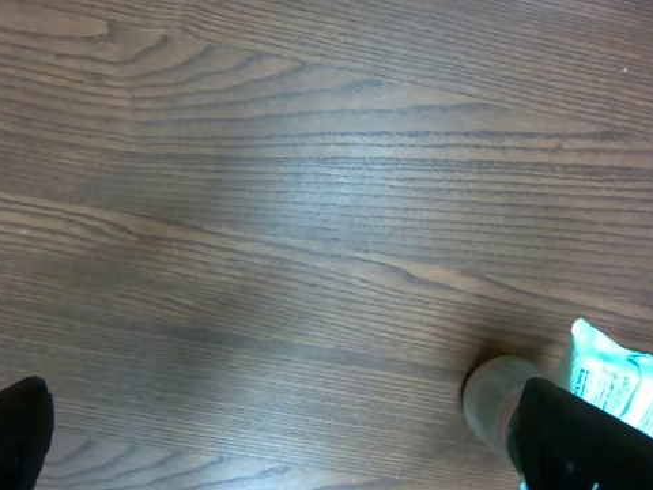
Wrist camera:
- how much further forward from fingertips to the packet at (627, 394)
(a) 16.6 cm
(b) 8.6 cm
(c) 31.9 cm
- (a) 16.6 cm
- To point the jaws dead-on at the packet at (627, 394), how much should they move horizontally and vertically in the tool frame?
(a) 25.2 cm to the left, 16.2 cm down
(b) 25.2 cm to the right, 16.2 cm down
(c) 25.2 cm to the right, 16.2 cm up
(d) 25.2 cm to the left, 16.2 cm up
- (b) 25.2 cm to the right, 16.2 cm down
